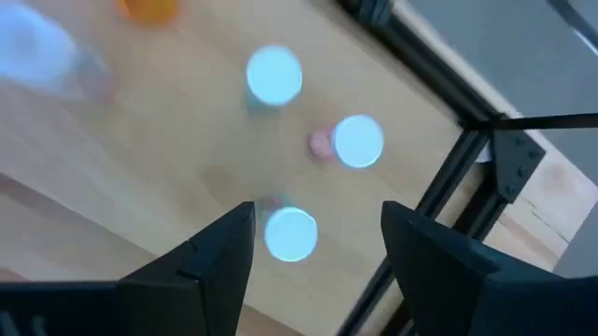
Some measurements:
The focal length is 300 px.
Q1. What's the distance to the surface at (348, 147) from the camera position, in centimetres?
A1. I'd say 14.2 centimetres.

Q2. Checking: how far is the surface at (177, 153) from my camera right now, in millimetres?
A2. Approximately 184 millimetres.

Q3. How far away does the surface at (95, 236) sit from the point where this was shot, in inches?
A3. Looks like 8.9 inches.

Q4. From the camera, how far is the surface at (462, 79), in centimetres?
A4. Looks like 24.3 centimetres.

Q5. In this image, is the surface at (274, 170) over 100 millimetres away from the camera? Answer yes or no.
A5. Yes.

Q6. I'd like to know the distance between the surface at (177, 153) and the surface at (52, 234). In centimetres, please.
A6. Estimated: 13.0 centimetres.

